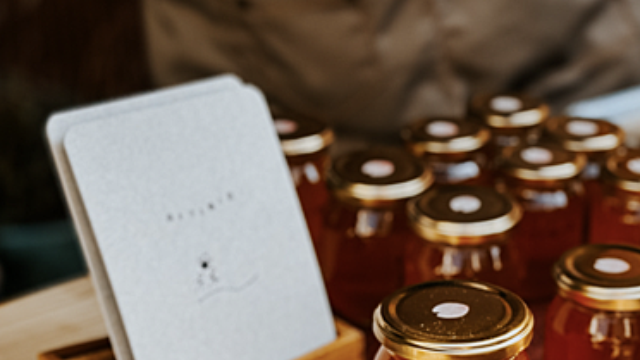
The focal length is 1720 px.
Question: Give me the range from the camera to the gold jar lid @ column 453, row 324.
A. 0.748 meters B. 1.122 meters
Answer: A. 0.748 meters

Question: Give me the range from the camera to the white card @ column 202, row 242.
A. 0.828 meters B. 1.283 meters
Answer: A. 0.828 meters

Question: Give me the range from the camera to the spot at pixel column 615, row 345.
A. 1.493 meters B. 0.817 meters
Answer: B. 0.817 meters

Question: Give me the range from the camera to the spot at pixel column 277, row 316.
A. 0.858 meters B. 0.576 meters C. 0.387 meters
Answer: A. 0.858 meters

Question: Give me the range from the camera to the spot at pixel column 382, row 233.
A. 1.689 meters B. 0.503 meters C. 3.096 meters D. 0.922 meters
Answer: D. 0.922 meters

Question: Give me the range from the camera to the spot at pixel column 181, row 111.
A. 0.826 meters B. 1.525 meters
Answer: A. 0.826 meters

